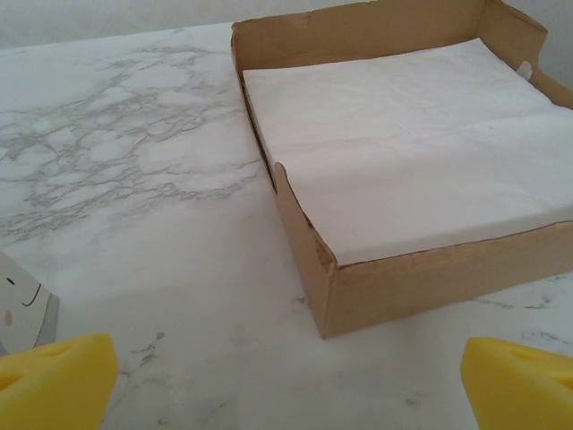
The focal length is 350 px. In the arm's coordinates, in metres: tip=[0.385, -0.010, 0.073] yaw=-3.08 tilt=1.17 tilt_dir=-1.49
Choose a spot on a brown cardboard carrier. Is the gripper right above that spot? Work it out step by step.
Brown cardboard carrier: at (356, 296)
Going straight down, the gripper lands at: (294, 413)
Offset right in the image ≈ 0.024 m
Offset up in the image ≈ 0.030 m
Image right, in the arm's axes = (cos(yaw), sin(yaw)) = (cos(-3.08), sin(-3.08)) = (-0.998, -0.062)
Image up, in the arm's axes = (-sin(yaw), cos(yaw)) = (0.062, -0.998)
Move = offset right × image right + offset up × image up = 0.024 × (-0.998, -0.062) + 0.030 × (0.062, -0.998) = (-0.022, -0.031) m
Goal = tip + move = (0.385, -0.010) + (-0.022, -0.031) = (0.363, -0.041) m
Length of the move = √((-0.022)² + (-0.031)²) = 0.038 m
Lined up (within 0.02 m)? 0.038 ≥ 0.02, so no
